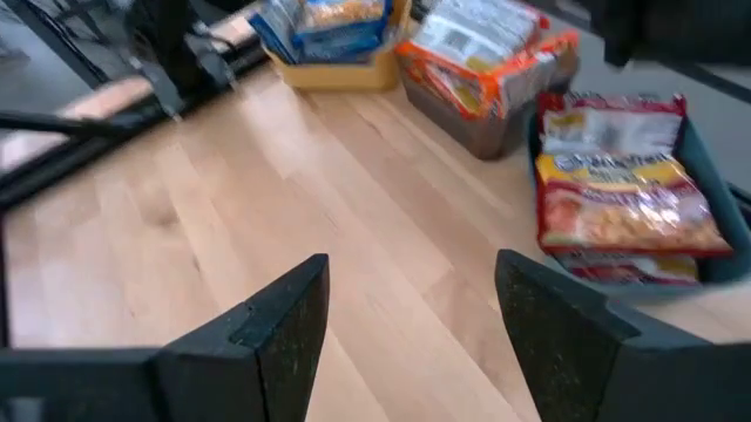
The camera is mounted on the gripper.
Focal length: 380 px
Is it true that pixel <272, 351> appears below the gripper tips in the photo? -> Yes.
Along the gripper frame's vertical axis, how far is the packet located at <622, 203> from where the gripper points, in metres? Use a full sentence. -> The TCP, moving up or down in the tool frame to center on the packet located at <622, 203>, needs to go 0.053 metres down.
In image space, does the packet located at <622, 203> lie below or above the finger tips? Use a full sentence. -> The packet located at <622, 203> appears above the finger tips in the picture.
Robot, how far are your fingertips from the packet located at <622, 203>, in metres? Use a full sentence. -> The straight-line distance between the gripper tips and the packet located at <622, 203> is 0.299 metres.
